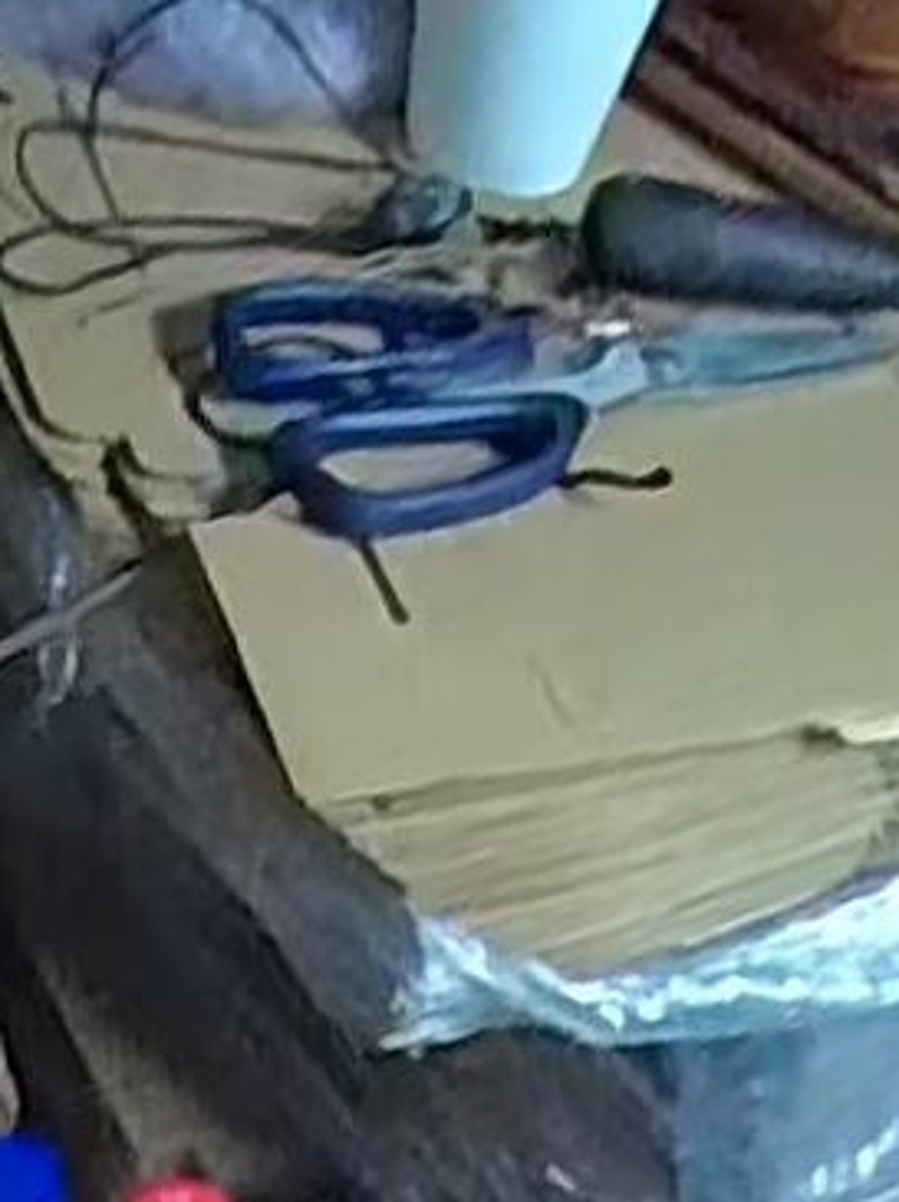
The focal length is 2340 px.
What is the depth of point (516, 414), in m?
0.551
